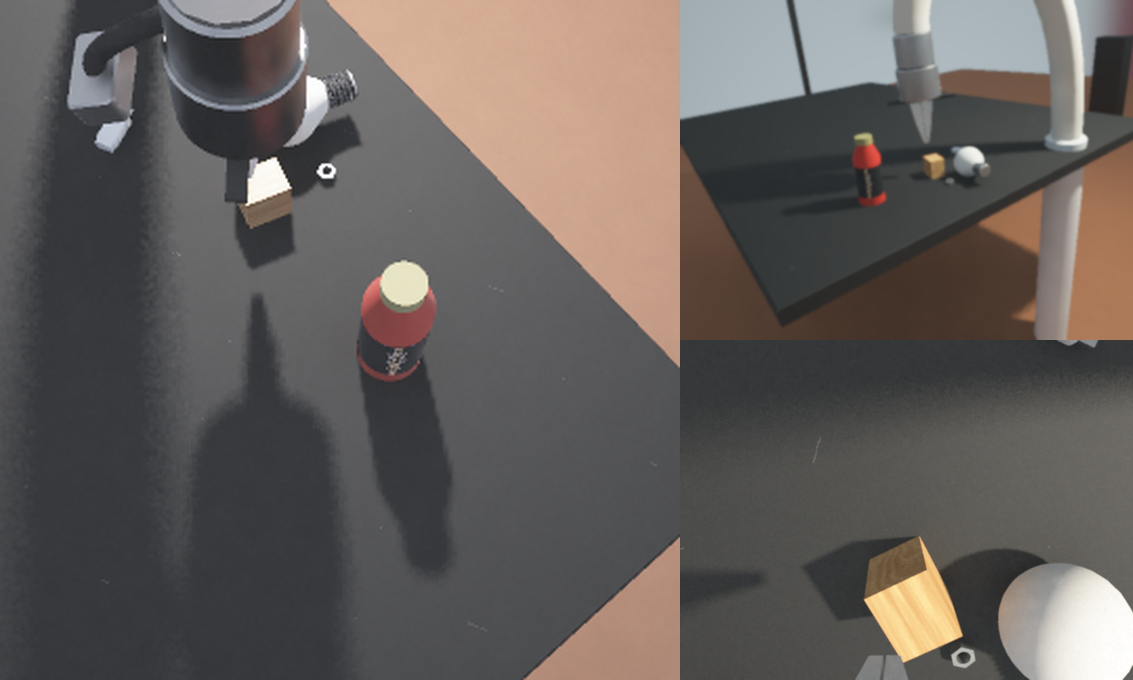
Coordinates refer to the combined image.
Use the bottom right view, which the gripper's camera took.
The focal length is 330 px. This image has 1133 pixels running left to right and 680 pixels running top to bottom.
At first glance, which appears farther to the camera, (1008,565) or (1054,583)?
(1008,565)

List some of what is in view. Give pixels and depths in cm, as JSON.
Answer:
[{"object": "block", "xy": [911, 600], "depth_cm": 13.8}, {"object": "nut", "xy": [964, 658], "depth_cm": 19.2}, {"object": "bulb", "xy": [1067, 625], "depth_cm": 13.1}]

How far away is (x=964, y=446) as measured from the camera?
159 mm

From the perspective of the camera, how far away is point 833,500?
6.46 inches

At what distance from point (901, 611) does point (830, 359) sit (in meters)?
0.115

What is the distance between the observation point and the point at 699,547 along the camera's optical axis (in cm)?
16.8

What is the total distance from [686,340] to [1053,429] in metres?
0.170

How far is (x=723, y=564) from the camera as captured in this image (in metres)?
0.171

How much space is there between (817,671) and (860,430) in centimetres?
14.2

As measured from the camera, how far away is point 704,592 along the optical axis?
0.175 metres

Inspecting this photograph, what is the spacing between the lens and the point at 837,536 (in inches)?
6.67

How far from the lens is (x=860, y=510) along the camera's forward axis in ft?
0.545

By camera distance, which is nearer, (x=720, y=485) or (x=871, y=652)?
(x=720, y=485)

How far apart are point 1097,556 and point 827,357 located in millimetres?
172

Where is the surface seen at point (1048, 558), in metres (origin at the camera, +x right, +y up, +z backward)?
(0.078, -0.027, -0.179)

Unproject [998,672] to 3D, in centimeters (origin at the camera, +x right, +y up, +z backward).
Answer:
(5.6, -9.9, -20.0)

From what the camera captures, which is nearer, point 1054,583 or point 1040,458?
point 1054,583

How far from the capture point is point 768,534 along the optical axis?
0.167 metres
